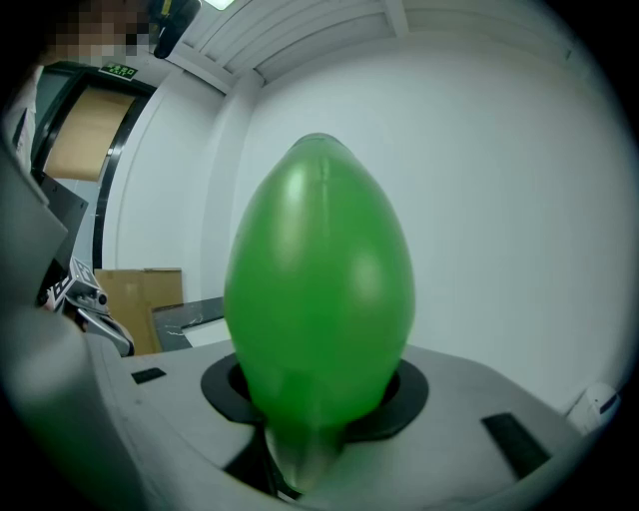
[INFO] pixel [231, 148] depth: 0.90 m.
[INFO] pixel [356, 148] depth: 0.57 m.
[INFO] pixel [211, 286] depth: 0.86 m.
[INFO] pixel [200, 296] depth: 0.80 m.
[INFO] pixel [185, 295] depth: 0.92 m.
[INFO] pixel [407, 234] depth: 0.48 m.
